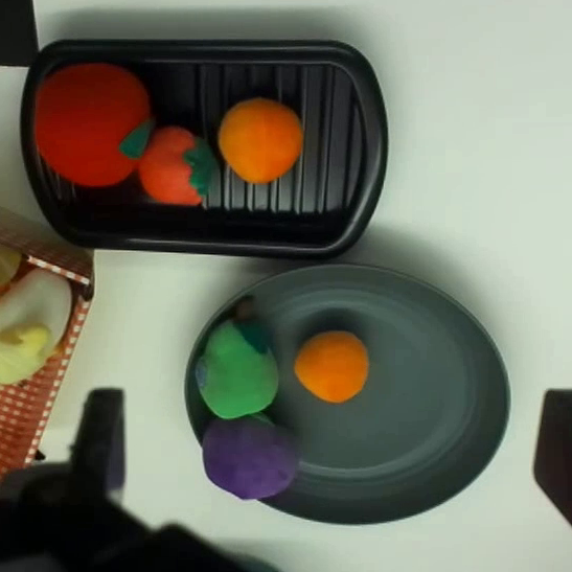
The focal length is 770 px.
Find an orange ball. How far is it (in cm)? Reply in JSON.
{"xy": [258, 128], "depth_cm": 51.8}
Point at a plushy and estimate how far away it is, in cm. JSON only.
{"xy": [91, 98], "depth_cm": 50.5}
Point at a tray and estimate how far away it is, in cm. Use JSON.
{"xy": [296, 216], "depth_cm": 57.4}
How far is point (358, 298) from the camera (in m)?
0.60
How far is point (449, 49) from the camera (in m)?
0.51
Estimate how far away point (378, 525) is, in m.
0.73
